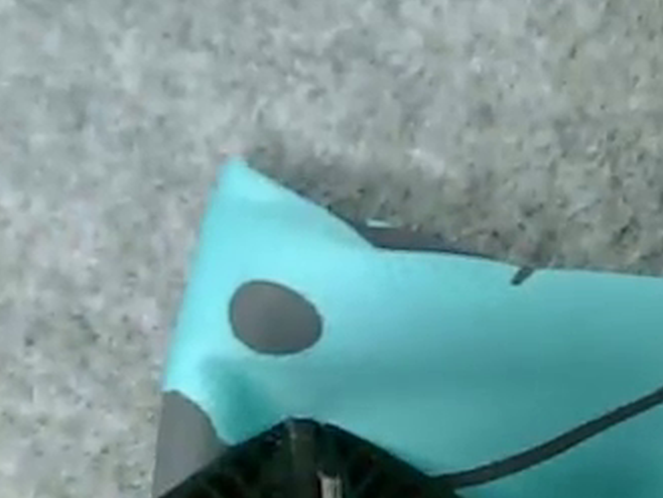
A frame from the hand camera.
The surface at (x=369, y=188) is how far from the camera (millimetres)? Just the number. 119
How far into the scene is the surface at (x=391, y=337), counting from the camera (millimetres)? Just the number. 120
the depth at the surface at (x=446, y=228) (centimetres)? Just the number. 12.1
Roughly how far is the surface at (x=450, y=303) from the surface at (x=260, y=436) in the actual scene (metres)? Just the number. 0.030
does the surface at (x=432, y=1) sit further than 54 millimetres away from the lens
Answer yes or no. Yes.
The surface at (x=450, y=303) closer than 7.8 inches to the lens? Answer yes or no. Yes.
